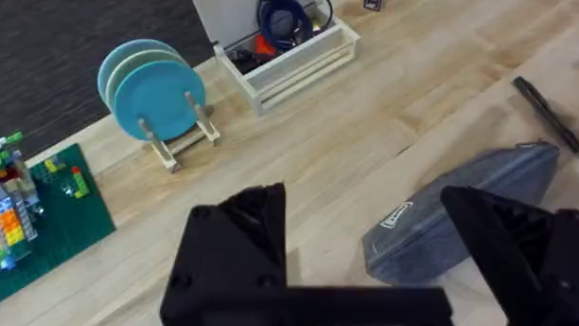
(1) Would you say the spot at pixel (502, 38) sits under 49 inches away from the camera? Reply YES or NO.
Solution: YES
(2) Would you say the spot at pixel (51, 56) sits under 44 inches away from the camera? Reply YES or NO.
Solution: NO
(3) Would you say the spot at pixel (302, 253) sits under 8.5 inches away from the camera? Reply YES or NO.
Solution: NO
